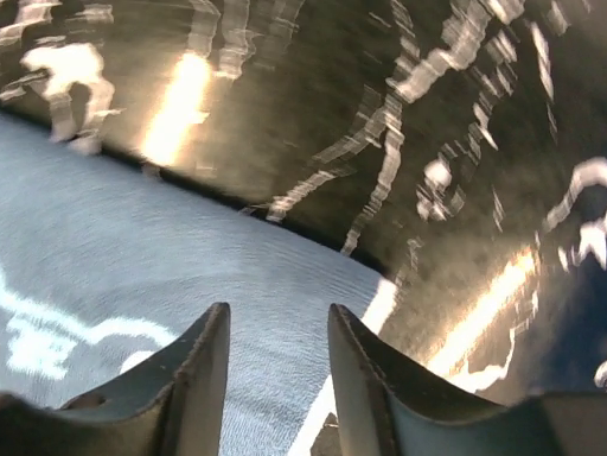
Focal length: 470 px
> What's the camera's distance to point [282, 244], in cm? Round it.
17 centimetres.
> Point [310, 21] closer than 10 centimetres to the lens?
No.
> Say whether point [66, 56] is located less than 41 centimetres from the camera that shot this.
Yes.
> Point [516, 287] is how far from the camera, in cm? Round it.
17 centimetres.
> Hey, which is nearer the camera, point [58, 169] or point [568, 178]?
Point [568, 178].
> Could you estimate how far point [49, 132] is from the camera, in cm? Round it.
17 centimetres.
